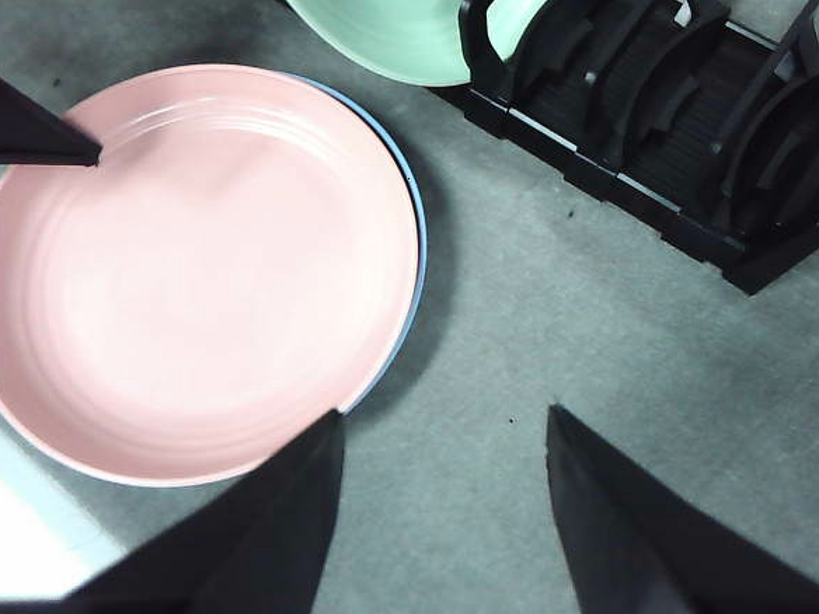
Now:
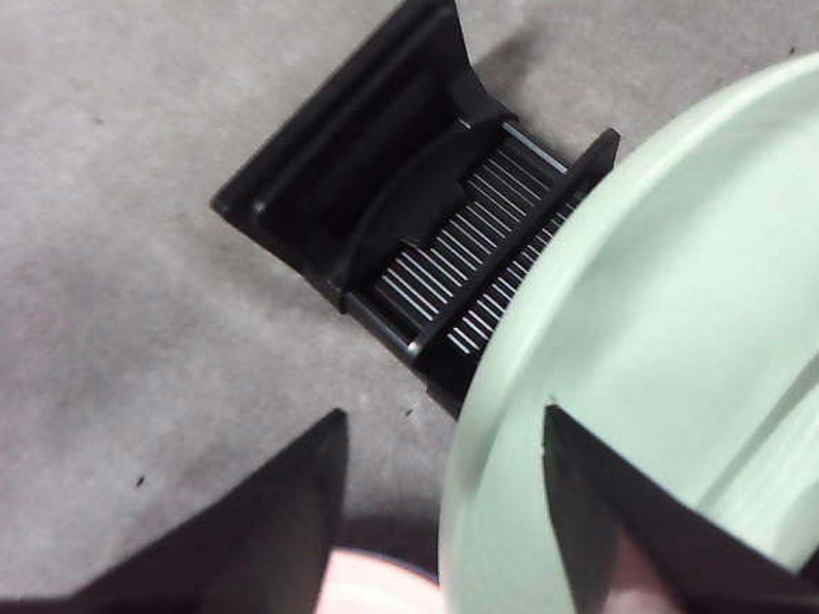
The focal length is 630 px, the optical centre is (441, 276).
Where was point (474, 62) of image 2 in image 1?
out of view
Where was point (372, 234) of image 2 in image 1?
out of view
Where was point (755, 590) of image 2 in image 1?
on the gripper
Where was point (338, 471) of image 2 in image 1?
on the gripper
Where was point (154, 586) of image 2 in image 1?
on the gripper
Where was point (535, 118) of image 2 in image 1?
out of view
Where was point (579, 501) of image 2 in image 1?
on the gripper
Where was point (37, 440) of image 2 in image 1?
out of view
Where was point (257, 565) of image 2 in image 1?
on the gripper
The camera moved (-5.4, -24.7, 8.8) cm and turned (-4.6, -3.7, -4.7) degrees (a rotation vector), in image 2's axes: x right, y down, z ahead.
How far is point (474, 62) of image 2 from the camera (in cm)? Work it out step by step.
Same point in image 1: out of view, so can't triangulate
Depth ≈ 30.4 cm
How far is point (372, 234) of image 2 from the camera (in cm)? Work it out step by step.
Same point in image 1: out of view, so can't triangulate
Depth ≈ 26.6 cm
